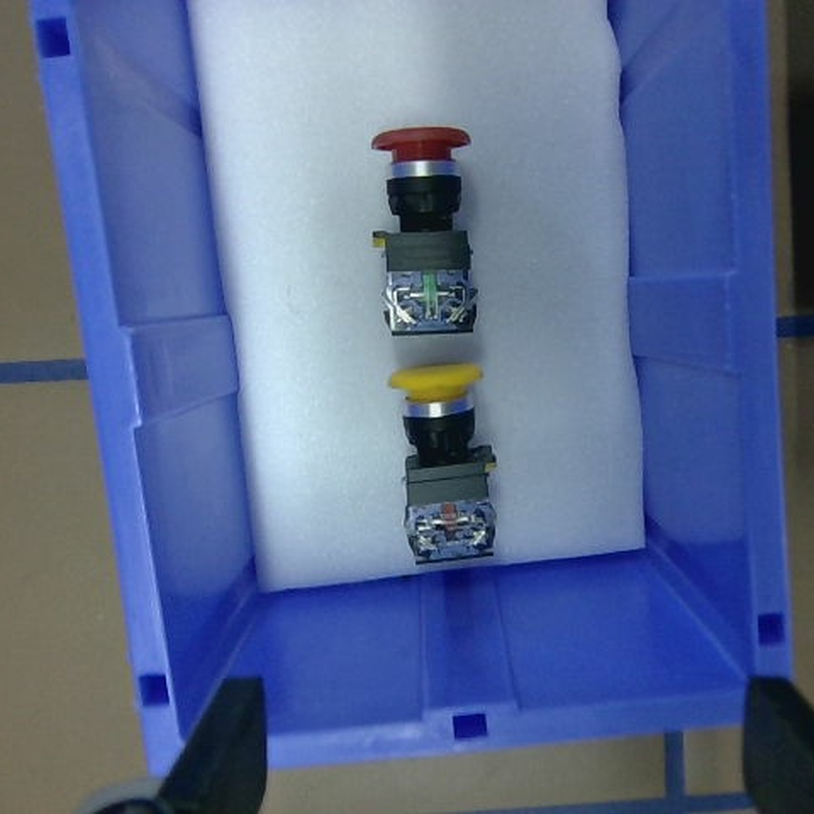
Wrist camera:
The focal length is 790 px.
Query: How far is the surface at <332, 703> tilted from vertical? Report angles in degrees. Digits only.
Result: 6
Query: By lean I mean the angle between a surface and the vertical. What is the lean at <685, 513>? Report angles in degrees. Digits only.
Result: 1
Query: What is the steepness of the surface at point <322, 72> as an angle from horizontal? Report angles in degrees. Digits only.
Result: 1
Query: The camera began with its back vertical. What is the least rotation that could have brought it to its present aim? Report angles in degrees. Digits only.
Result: 82
